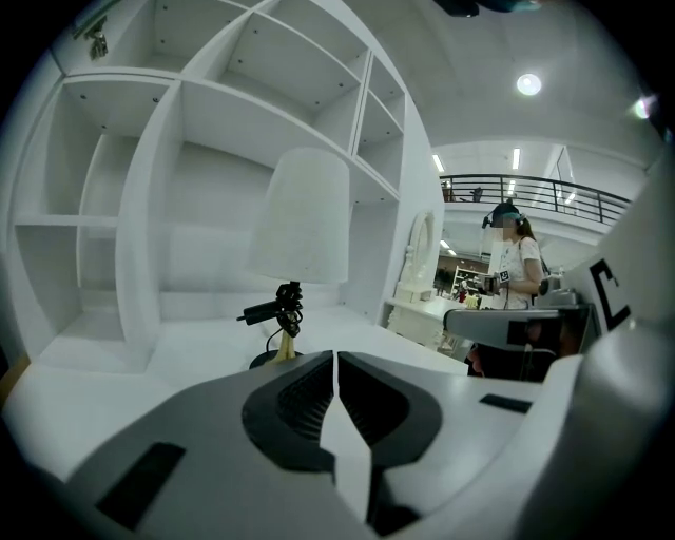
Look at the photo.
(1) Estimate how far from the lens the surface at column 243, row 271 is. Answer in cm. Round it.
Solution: 39
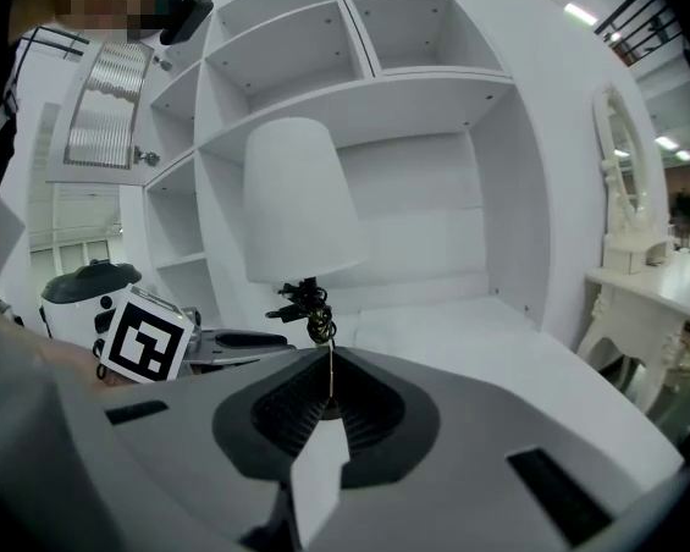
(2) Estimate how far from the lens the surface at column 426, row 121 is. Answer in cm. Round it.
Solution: 29
